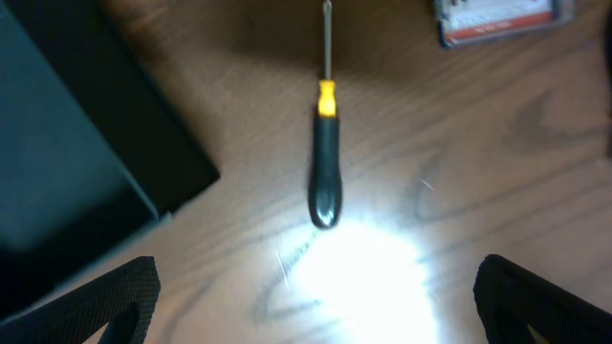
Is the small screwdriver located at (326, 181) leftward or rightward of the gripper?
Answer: right
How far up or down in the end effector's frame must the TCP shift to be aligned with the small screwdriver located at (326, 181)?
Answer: down 2.1 cm
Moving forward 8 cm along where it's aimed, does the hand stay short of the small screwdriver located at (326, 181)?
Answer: yes
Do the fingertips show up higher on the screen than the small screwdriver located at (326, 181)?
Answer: no
